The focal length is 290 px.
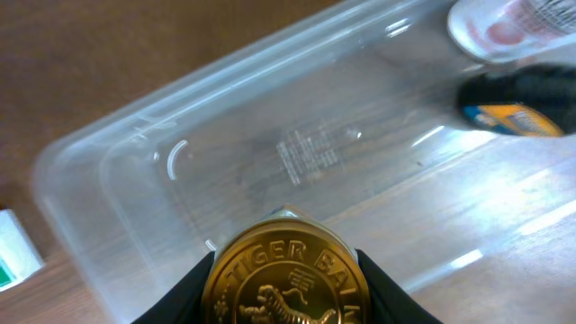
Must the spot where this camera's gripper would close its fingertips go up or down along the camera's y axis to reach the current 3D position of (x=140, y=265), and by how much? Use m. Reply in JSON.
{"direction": "down", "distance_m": 0.049}

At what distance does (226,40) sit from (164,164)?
0.11 meters

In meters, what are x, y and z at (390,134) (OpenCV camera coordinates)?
(0.082, -0.023, 0.237)

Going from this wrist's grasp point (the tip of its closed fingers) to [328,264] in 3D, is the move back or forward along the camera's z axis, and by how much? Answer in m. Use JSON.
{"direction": "back", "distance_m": 0.024}

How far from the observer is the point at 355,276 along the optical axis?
0.07 meters

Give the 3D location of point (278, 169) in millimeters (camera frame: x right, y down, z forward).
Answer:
(-8, 5, 234)

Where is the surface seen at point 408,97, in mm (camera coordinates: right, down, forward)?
(96, -52, 234)

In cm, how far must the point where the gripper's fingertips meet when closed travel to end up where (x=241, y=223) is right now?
14.8

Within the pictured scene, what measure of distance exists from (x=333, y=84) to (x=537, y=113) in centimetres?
13.1

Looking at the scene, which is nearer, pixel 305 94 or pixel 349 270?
pixel 349 270

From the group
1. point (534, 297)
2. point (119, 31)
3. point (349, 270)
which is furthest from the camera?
point (534, 297)

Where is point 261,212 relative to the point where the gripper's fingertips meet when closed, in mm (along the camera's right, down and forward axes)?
(-21, 7, 142)

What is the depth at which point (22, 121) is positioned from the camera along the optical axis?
217 mm

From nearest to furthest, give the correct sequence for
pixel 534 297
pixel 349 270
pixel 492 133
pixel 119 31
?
pixel 349 270 < pixel 119 31 < pixel 492 133 < pixel 534 297

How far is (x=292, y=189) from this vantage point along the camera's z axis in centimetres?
23.7

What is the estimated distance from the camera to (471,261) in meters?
0.26

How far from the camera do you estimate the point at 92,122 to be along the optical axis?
220 mm

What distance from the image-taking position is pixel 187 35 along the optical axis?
0.22 m

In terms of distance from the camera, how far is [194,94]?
0.22 m

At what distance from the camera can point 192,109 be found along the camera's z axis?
22.4 centimetres

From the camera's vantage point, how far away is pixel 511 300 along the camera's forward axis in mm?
264

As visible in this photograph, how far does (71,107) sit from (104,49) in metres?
0.05

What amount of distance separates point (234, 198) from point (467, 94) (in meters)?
0.20

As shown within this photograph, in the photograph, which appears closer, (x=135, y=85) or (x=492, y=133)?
(x=135, y=85)

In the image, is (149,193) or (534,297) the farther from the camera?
(534,297)

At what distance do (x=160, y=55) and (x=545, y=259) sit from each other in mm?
371

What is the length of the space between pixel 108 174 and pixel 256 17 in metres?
0.17
